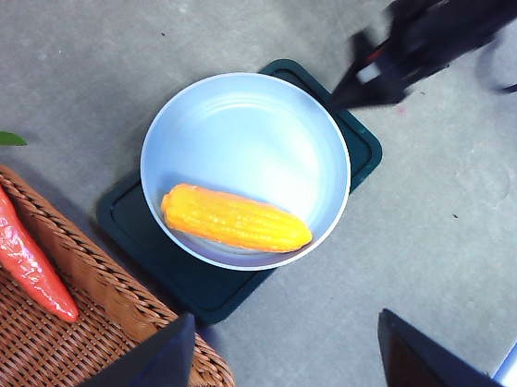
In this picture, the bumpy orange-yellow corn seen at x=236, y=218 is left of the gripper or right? Left.
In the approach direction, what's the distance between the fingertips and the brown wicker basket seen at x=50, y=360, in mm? 187 mm.
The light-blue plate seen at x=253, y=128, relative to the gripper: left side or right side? Left.
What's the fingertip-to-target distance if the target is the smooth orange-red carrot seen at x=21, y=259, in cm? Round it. 30 cm.
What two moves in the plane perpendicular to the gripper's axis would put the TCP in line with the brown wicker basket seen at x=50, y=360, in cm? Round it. Left: 20 cm / down: 16 cm.
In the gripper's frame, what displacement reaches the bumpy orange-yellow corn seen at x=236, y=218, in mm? Left: 49 mm / down: 60 mm / forward: 255 mm.
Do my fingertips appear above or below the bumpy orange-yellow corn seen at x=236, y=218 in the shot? Below.
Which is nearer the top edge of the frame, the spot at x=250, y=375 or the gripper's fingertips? The gripper's fingertips.
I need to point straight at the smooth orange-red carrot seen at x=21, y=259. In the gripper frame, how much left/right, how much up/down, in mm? Left: 214 mm / down: 75 mm.
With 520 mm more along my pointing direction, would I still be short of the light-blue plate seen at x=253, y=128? No.
